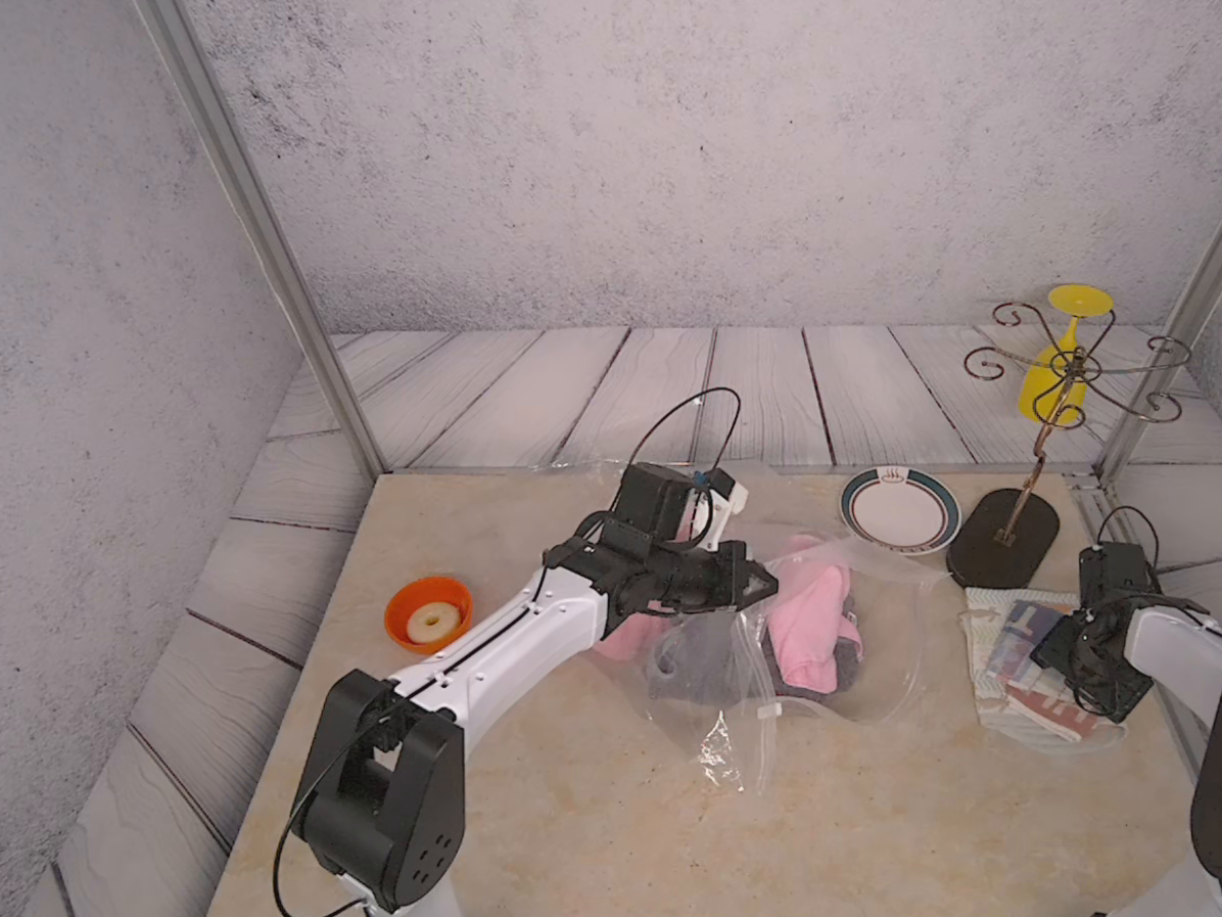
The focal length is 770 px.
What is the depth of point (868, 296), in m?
1.049
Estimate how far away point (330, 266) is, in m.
1.001
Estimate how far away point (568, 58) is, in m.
0.828
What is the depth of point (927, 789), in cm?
89.9
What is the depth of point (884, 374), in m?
1.147
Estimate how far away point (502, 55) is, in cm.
82.6
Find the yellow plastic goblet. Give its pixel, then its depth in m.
(1054, 384), 0.891 m
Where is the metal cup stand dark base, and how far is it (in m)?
(1018, 529), 1.111 m
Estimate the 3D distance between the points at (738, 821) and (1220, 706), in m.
0.524
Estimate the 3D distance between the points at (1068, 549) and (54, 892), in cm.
121.7
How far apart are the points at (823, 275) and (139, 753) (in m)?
0.936
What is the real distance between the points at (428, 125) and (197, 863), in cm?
85.4
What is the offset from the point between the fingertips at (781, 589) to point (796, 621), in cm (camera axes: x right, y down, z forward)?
2.4, 4.1, 5.7
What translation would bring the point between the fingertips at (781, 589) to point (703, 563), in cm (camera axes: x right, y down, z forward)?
-8.4, -3.1, -7.9
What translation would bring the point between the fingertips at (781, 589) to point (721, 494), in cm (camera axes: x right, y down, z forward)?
-6.5, -10.1, -4.1
